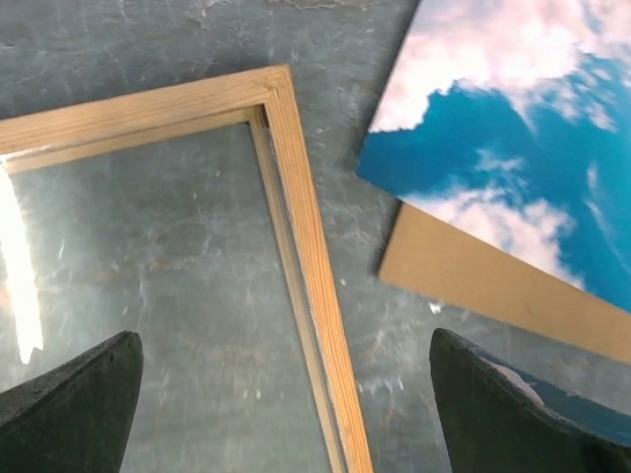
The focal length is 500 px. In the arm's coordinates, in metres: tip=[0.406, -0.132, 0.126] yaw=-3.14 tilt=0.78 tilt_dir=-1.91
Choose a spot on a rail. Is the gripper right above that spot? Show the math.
Rail: at (313, 267)
Spot straight below the gripper: (216, 283)
Error right in the image ≈ 0.049 m
Error up in the image ≈ 0.007 m
Image right, in the arm's axes = (cos(yaw), sin(yaw)) = (cos(-3.14), sin(-3.14)) = (-1.000, -0.002)
Image up, in the arm's axes = (-sin(yaw), cos(yaw)) = (0.002, -1.000)
Move = error right · image right + error up · image up = 0.049 · (-1.000, -0.002) + 0.007 · (0.002, -1.000) = (-0.049, -0.007) m
Target = tip + move = (0.406, -0.132) + (-0.049, -0.007) = (0.357, -0.139) m
Length of the move = √((-0.049)² + (-0.007)²) = 0.049 m
Lined up (within 0.02 m)? 0.049 ≥ 0.02, so no
